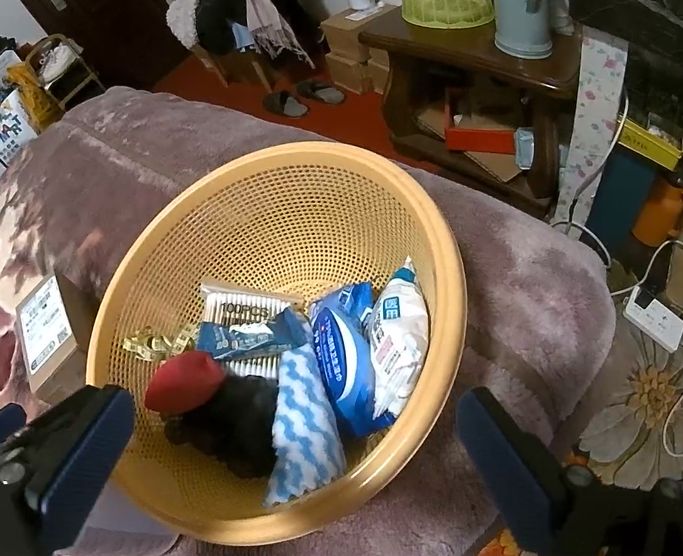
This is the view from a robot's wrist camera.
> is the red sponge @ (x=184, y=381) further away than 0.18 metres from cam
Yep
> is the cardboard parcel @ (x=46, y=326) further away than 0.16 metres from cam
Yep
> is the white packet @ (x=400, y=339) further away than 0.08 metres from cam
Yep
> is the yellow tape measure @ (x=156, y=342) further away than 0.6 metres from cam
Nope
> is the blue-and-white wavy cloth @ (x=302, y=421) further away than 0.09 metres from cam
Yep
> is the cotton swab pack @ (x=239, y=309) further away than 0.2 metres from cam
Yep
